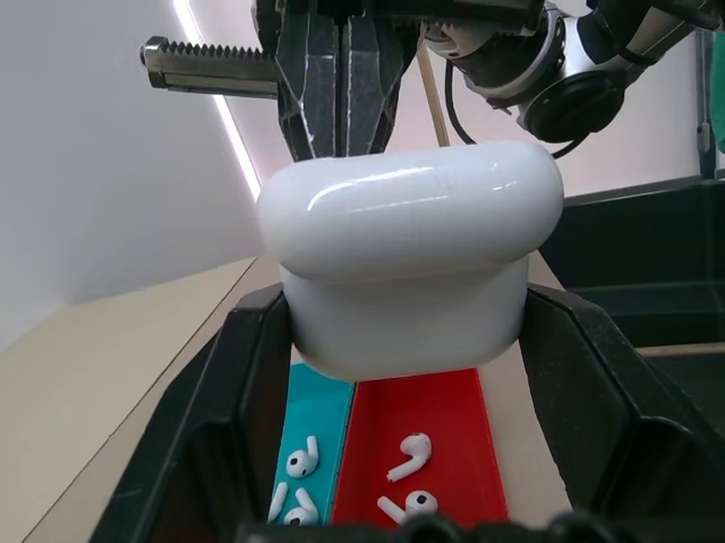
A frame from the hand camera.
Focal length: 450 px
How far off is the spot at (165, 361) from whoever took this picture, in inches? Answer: 18.5 in
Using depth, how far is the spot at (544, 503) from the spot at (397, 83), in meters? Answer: 0.190 m
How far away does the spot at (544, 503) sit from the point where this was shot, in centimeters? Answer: 19.7 cm
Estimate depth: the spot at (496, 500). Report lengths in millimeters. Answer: 204 mm
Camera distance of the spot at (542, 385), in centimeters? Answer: 8.5 cm
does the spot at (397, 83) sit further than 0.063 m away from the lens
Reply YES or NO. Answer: YES
